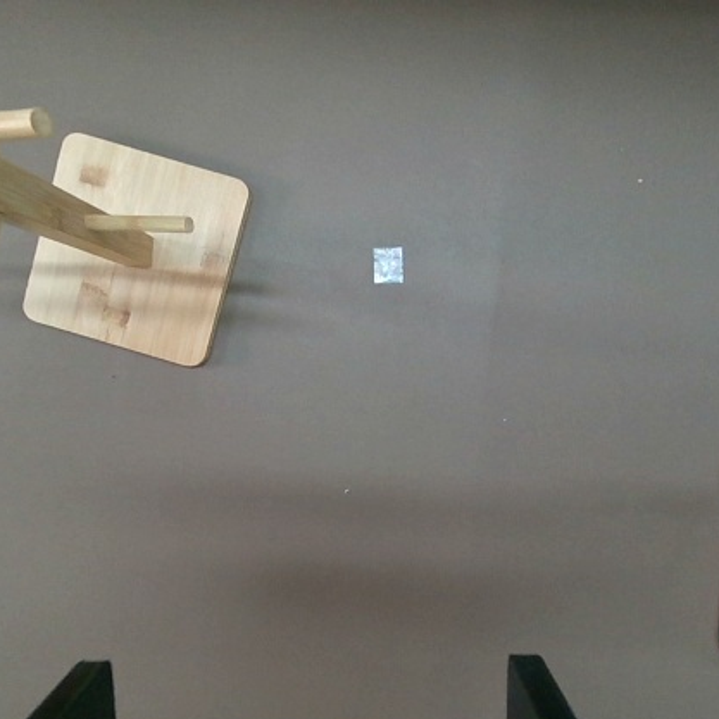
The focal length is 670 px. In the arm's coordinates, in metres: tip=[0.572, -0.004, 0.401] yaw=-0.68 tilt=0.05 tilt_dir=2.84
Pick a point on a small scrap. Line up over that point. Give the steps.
Small scrap: at (390, 264)
Spot straight below the gripper: (368, 443)
Error right in the picture ≈ 0.021 m
Error up in the picture ≈ 0.149 m
Picture right, in the arm's axes = (cos(yaw), sin(yaw)) = (cos(-0.68), sin(-0.68)) = (0.778, -0.629)
Picture up, in the arm's axes = (-sin(yaw), cos(yaw)) = (0.629, 0.778)
Move = error right × picture right + error up × picture up = 0.021 × (0.778, -0.629) + 0.149 × (0.629, 0.778) = (0.110, 0.103) m
Target = tip + move = (0.572, -0.004) + (0.110, 0.103) = (0.682, 0.099) m
Length of the move = √(0.110² + 0.103²) = 0.151 m
Lined up before moving (within 0.02 m)? 0.151 ≥ 0.02, so no
